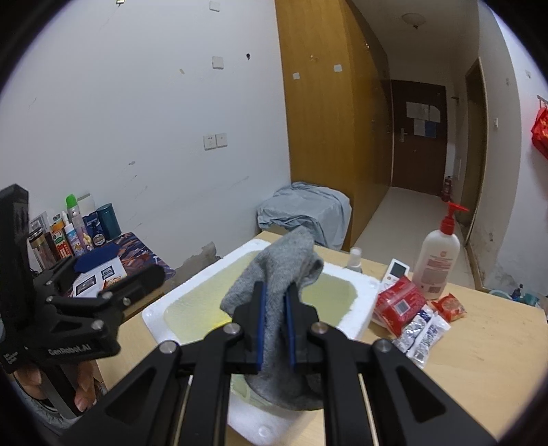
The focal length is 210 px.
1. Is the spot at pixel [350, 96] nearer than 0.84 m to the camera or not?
No
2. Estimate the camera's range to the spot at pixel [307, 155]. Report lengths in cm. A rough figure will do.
Approximately 164 cm
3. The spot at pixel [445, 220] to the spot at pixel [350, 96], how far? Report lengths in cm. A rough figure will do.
Approximately 136 cm
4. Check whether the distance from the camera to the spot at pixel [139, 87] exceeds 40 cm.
Yes
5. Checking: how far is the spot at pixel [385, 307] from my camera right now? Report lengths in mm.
Approximately 285 mm
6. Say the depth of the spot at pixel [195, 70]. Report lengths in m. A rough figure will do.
Approximately 0.86 m
